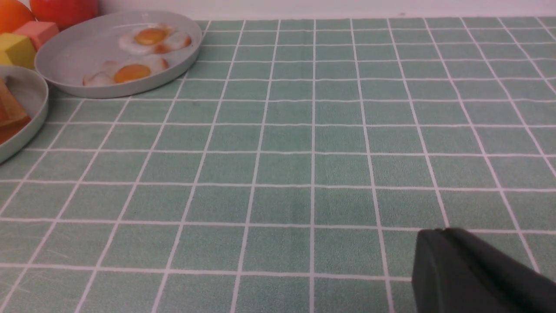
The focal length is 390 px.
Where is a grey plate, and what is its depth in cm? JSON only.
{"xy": [72, 54], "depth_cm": 47.8}
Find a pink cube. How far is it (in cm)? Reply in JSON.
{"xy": [39, 31], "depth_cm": 46.3}
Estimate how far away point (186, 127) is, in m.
0.377
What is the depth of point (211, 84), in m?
0.429
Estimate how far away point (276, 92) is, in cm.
41.3
